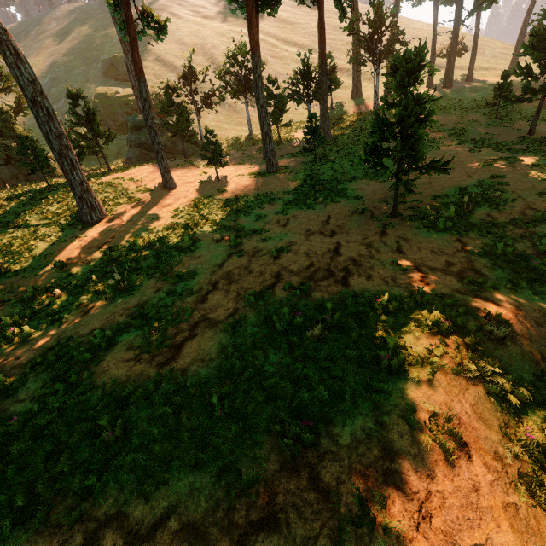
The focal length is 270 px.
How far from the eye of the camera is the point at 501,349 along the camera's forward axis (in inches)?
219

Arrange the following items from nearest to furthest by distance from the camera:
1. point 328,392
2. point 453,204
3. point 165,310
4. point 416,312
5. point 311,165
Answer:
point 328,392 → point 416,312 → point 165,310 → point 453,204 → point 311,165

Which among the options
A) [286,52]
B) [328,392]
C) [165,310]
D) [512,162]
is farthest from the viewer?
[286,52]

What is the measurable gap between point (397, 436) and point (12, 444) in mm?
6938

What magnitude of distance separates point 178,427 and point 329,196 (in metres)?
15.1

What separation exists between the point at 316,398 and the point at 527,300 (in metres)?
5.99

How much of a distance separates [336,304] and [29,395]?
7470mm

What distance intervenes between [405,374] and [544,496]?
2.15 m

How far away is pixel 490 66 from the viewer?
41.2m

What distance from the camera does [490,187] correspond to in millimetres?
13656

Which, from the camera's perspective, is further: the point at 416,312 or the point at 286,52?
the point at 286,52

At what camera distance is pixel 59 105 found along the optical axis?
42.3m

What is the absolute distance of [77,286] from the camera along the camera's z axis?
1044cm

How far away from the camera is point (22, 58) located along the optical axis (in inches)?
447

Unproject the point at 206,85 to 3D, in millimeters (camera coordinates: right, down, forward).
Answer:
(-10270, -29088, 42406)

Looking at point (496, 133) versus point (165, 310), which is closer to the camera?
point (165, 310)

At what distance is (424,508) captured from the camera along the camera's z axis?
3.44 metres

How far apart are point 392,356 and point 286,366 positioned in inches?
79.6

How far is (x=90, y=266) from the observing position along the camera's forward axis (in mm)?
11617

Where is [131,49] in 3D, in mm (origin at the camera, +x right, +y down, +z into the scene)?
(-7891, -12516, 15258)

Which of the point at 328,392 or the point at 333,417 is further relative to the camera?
the point at 328,392

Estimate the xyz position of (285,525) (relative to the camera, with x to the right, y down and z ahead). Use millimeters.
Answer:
(157, 3218, 3473)

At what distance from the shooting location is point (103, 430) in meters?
4.95
